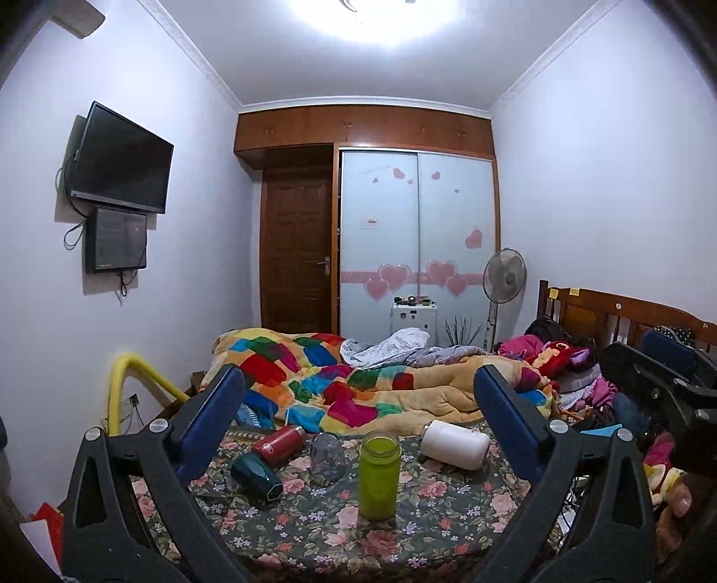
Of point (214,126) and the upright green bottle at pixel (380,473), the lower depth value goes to the upright green bottle at pixel (380,473).
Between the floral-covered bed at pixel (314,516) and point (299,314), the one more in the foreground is the floral-covered bed at pixel (314,516).
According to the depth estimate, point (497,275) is 1.9 meters from the camera.
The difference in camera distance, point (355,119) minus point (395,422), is 1.5 meters.
